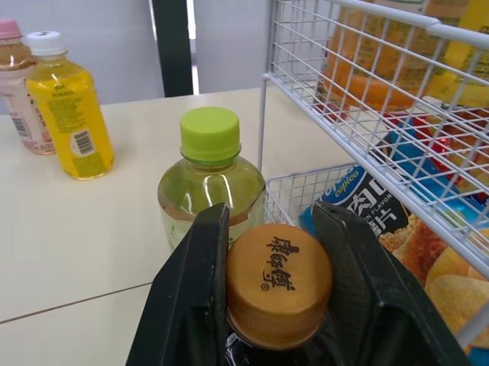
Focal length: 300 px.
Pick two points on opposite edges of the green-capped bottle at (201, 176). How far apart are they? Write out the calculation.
True span ≈ 5.6 cm
Opposite edges: (159, 184), (255, 166)
Span in the image = √((255 - 159)² + (184 - 166)²) = 98 px
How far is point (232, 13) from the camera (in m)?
0.67
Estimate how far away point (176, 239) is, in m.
0.17
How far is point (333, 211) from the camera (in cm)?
8.8
